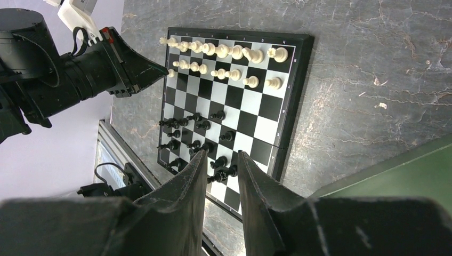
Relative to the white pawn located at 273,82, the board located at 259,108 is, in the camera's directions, 12 mm left, 28 mm down and 33 mm forward.
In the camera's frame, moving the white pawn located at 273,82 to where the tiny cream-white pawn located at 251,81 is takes 25 mm left, 7 mm up and 23 mm forward.
